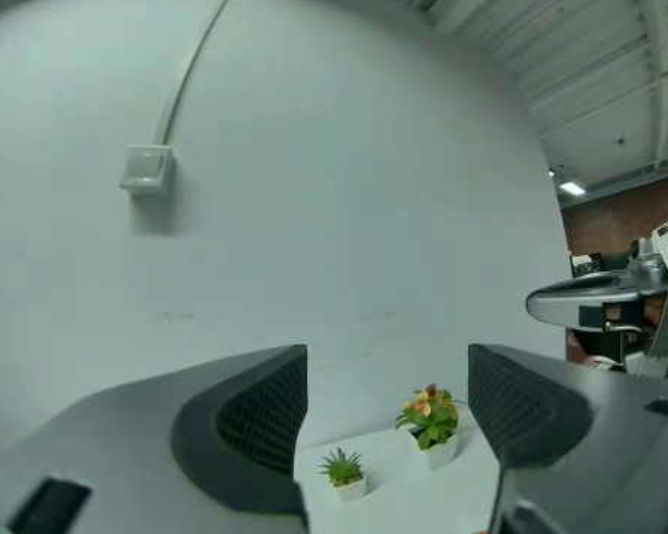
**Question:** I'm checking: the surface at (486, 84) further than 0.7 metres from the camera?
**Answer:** yes

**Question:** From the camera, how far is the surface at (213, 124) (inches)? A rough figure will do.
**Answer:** 17

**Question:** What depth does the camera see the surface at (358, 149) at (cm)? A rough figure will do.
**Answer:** 54

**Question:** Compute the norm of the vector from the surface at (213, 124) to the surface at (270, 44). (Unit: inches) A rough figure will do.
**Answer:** 13

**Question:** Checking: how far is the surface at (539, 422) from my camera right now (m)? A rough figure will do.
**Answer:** 0.04

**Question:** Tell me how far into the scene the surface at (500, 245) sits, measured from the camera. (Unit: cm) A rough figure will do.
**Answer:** 70

